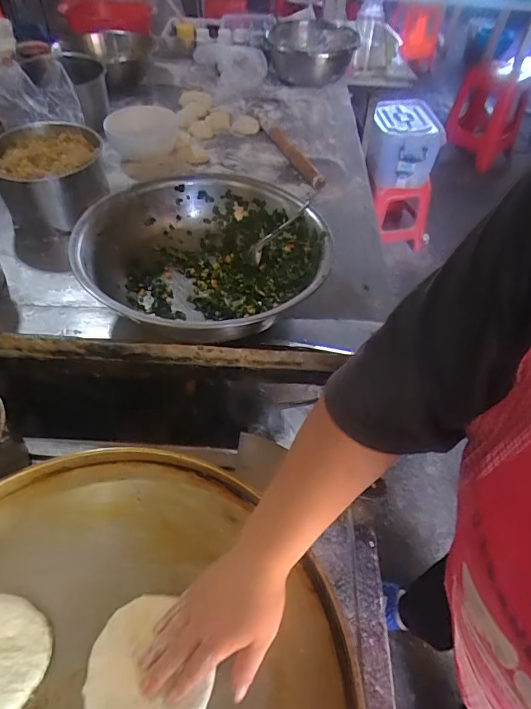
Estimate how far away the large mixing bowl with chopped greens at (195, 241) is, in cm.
73.9
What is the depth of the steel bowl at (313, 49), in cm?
145.4
